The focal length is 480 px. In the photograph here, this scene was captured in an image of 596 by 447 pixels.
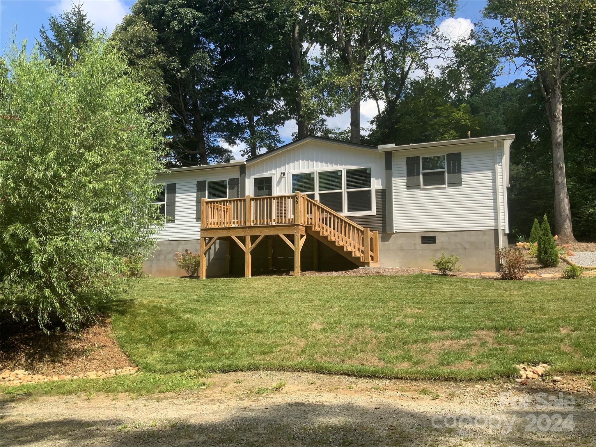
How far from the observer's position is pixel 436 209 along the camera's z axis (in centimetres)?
1432

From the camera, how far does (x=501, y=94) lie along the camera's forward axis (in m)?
40.5

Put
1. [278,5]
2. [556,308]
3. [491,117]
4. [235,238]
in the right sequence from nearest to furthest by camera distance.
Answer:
[556,308], [235,238], [278,5], [491,117]

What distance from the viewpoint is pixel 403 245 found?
47.8ft

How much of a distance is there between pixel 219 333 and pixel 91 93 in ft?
16.1

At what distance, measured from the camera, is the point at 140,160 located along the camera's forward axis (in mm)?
9281

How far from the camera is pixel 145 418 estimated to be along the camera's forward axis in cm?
484

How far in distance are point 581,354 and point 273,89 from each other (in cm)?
2243

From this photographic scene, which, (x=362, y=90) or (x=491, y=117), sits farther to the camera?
(x=491, y=117)

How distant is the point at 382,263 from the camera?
577 inches

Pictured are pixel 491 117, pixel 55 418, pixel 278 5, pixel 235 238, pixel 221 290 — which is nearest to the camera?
pixel 55 418

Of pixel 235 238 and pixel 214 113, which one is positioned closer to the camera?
pixel 235 238

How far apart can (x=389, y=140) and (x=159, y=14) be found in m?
14.7

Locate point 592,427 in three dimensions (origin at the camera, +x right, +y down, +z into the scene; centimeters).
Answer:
(254, 176, 409)

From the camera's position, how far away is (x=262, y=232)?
1374cm

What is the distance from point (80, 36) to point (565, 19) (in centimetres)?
2404

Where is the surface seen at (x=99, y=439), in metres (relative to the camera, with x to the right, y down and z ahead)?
(-1.75, 1.91, 4.19)

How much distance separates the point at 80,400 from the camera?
604cm

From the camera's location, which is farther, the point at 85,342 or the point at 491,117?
the point at 491,117

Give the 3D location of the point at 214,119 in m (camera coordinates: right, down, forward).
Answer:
(-4.93, -6.19, 28.20)

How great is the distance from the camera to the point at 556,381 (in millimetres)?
5508

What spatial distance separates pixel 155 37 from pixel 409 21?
1289 cm

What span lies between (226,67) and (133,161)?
19.5m
